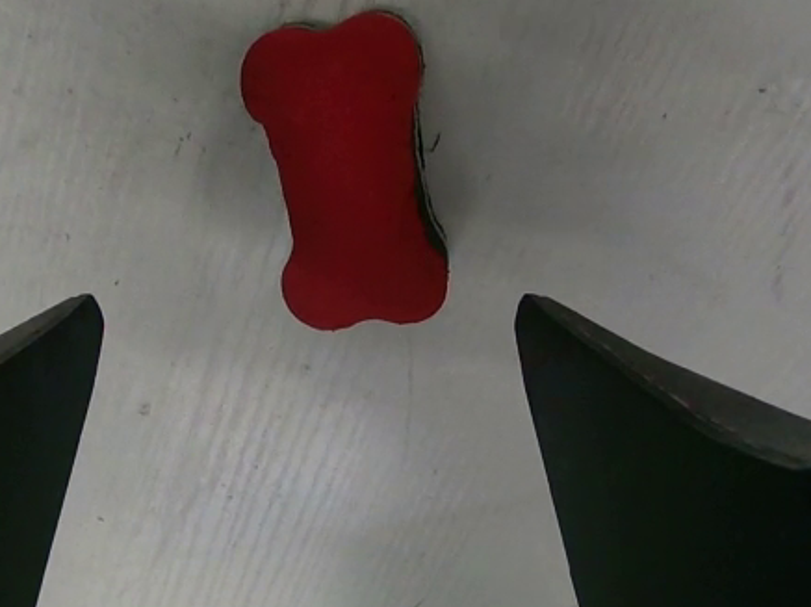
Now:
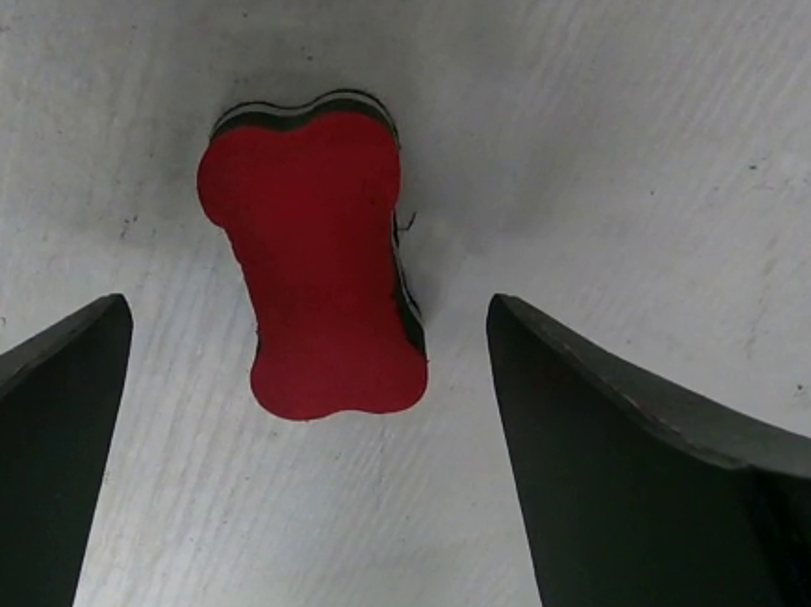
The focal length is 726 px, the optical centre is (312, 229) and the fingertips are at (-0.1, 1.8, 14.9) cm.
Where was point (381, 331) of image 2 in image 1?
[404, 236]
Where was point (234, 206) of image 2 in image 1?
[272, 102]
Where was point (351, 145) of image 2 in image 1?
[377, 47]
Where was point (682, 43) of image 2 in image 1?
out of view
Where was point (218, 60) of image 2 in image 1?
out of view
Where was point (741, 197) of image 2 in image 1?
[753, 122]
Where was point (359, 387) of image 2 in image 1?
[383, 295]
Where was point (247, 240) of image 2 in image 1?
[282, 136]
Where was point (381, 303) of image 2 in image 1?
[403, 204]
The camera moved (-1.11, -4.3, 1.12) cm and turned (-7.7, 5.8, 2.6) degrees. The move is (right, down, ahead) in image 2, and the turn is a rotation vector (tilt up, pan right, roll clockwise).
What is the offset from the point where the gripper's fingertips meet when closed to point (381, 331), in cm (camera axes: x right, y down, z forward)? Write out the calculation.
In image 1: (404, 236)
Lens distortion: small
With the camera's turn undone = (404, 236) rotated by (7.7, -5.8, -2.6) degrees = (328, 136)
Shift in y = 136 - 331 = -195 px
Pixels from centre = 136 - 229 = -93 px
Depth = (focal length * move down - pixels from centre * move ahead) / shift = (726 * (-4.3) - (-93) * 1.12) / (-195) = (-3121.8 - (-104.16)) / (-195) = -3017.64 / (-195) = 15.5 cm
Right of the camera = (x - centre x) * depth / focal length = (381 - 312) * 15.5 / 726 = 1.5 cm
Down from the camera = (y - centre y) * depth / focal length = (331 - 229) * 15.5 / 726 = 2.2 cm
Offset = (right, down, depth) - fingertips = (1.5, 2.2, 15.5) - (-0.1, 1.8, 14.9) = (1.6, 0.4, 0.6) cm
Is that point where the fingertips would close? yes
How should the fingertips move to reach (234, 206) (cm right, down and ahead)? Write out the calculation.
In image 1: (272, 102)
Lens distortion: small
With the camera's turn undone = (272, 102) rotated by (7.7, -5.8, -2.6) degrees = (187, 0)
Shift in y = 0 - 206 = -206 px
Pixels from centre = 0 - 229 = -229 px
Depth = (focal length * move down - pixels from centre * move ahead) / shift = (726 * (-4.3) - (-229) * 1.12) / (-206) = (-3121.8 - (-256.48)) / (-206) = -2865.32 / (-206) = 13.9 cm
Right of the camera = (x - centre x) * depth / focal length = (234 - 312) * 13.9 / 726 = -1.5 cm
Down from the camera = (y - centre y) * depth / focal length = (206 - 229) * 13.9 / 726 = -0.4 cm
Offset = (right, down, depth) - fingertips = (-1.5, -0.4, 13.9) - (-0.1, 1.8, 14.9) = (-1.4, -2.2, -1.0) cm
Is that point where the fingertips would close? no
